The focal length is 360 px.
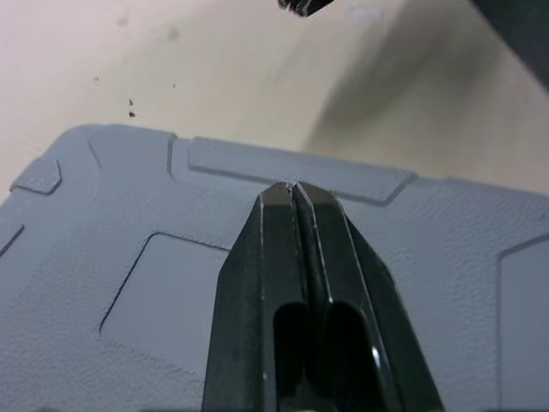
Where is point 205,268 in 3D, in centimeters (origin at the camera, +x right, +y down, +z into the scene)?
(-1.9, 1.7, 9.8)

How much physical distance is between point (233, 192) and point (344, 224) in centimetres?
5.3

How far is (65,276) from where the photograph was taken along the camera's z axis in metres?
0.102

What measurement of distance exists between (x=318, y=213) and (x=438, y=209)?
0.046m

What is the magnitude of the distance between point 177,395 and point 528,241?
0.302 ft

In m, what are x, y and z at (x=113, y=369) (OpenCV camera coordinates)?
(-0.038, 0.039, 0.083)

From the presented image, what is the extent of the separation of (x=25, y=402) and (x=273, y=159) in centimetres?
9.2

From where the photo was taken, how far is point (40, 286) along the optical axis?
10.1 cm

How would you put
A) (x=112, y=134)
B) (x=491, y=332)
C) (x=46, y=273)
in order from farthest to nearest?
(x=112, y=134), (x=46, y=273), (x=491, y=332)

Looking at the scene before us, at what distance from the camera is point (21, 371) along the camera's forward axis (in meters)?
0.086

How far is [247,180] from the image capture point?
118mm

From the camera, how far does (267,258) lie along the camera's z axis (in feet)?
0.205

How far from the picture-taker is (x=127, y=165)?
0.127 m

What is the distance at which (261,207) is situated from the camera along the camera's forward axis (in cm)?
7.1

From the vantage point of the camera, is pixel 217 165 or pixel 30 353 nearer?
pixel 30 353

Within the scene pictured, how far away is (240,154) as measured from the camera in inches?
4.75

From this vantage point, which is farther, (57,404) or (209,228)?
(209,228)
